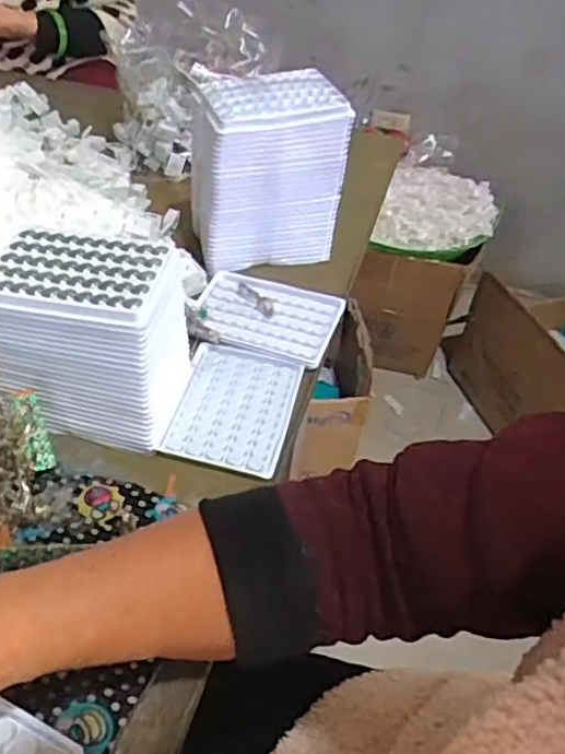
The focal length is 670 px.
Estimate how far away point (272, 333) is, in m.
0.622
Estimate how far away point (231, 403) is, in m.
0.548
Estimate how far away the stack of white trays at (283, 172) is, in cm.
66.1
